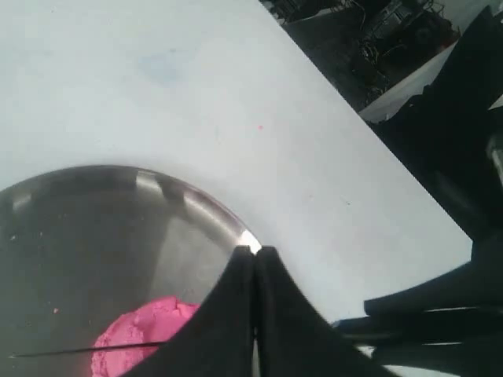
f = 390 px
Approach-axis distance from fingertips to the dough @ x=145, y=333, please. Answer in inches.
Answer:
2.9in
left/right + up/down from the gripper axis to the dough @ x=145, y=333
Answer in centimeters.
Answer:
6.1cm to the left / 9.1cm down
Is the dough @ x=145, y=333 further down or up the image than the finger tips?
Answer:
down
